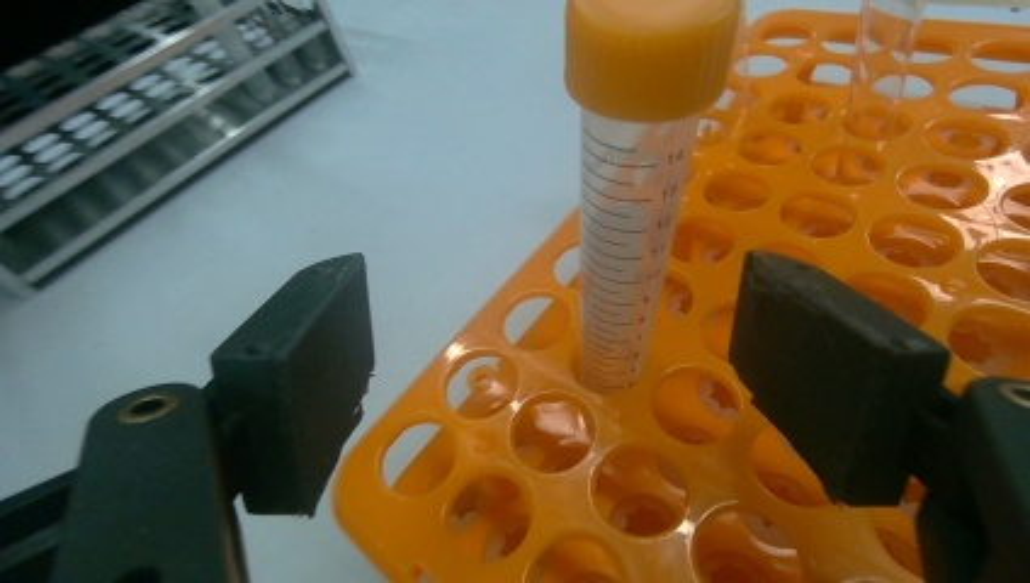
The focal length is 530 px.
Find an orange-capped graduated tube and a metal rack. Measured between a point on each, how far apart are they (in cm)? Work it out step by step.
Orange-capped graduated tube: pixel (649, 47), depth ≈ 5.8 cm
Metal rack: pixel (129, 105), depth ≈ 30.9 cm
Offset across the image ≈ 25.5 cm
Depth offset = 30.9 - 5.8 = 25.1 cm
Total distance = sqrt(offset across the image^2 + depth offset^2) = sqrt(25.5^2 + 25.1^2) = 35.8 cm
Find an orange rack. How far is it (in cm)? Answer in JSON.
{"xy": [521, 479], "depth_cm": 11.3}
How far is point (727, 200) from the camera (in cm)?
15.7
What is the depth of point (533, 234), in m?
0.233
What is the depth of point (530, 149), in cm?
27.4
